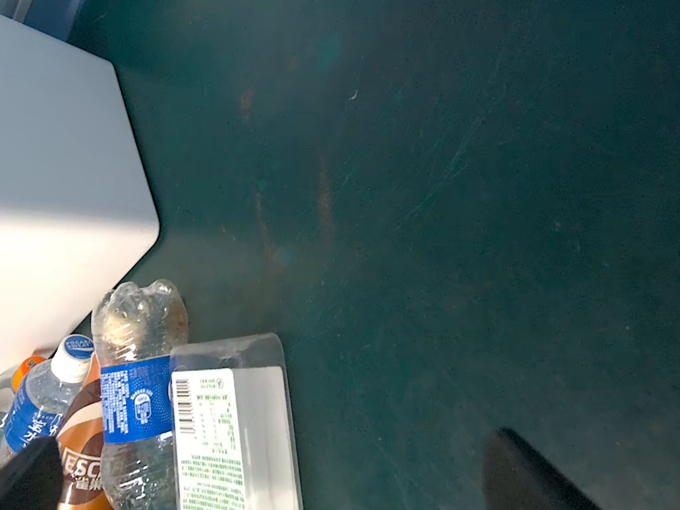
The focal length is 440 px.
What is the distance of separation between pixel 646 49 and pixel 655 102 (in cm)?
1.9

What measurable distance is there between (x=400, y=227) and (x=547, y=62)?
0.089 metres

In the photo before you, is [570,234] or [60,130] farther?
[60,130]

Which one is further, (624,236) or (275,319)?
(275,319)

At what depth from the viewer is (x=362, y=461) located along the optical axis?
238mm

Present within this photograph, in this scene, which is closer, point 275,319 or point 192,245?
point 275,319

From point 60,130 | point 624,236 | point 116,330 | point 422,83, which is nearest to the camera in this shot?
point 624,236

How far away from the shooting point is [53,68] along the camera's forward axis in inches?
12.28

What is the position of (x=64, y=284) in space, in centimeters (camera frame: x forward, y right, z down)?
(31.4, -21.2, 2.2)

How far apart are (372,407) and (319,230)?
0.090 meters

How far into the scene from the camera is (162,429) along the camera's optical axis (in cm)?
26.1

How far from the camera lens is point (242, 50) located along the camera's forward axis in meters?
0.295

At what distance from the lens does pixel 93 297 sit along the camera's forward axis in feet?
1.157

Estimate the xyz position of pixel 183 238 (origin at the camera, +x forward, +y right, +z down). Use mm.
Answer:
(320, -118, -12)

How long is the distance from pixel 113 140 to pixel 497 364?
30.6 cm

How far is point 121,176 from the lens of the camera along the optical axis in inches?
12.59

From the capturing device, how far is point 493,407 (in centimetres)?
20.6

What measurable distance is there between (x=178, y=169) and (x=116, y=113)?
0.297 feet

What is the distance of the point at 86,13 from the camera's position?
0.427 metres

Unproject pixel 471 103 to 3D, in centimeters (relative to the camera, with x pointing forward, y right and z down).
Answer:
(21.3, 5.8, -6.6)

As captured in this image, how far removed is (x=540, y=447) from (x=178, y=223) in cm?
25.2

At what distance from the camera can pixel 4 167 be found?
240mm

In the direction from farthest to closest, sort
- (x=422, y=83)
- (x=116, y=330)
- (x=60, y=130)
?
(x=60, y=130) → (x=116, y=330) → (x=422, y=83)
